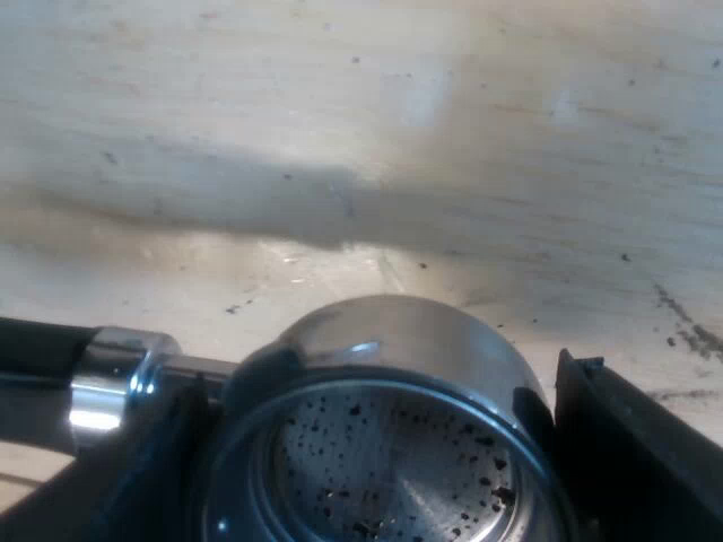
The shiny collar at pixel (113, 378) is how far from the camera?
12.7 cm
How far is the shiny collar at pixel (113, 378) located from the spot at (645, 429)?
9.0 cm
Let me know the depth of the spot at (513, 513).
11.7 cm
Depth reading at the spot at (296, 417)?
11.6 cm
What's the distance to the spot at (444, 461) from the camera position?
11.6 cm
